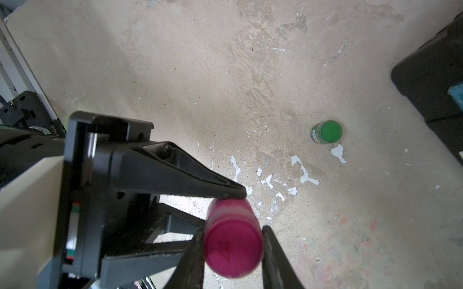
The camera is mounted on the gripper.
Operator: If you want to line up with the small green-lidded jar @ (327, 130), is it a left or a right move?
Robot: right
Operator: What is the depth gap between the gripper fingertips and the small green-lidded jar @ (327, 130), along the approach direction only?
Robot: around 166 millimetres
